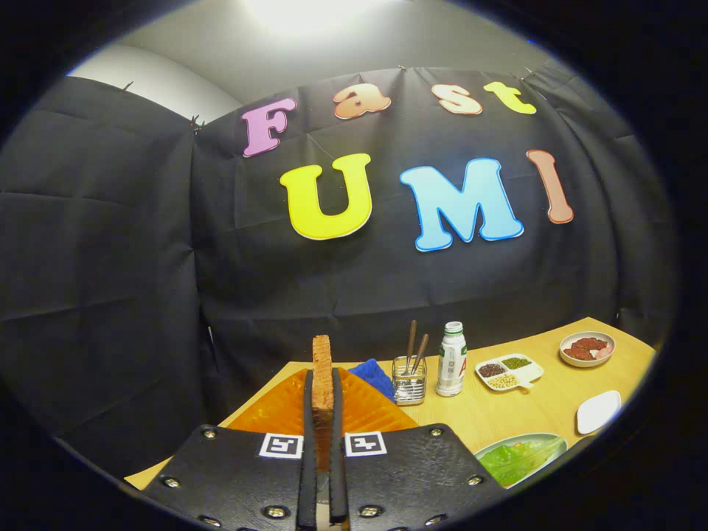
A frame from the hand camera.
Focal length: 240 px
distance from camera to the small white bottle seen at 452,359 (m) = 0.442
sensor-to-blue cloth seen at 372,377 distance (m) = 0.486
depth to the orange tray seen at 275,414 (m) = 0.076
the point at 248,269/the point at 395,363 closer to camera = point at 395,363
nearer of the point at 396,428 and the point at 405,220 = point at 396,428
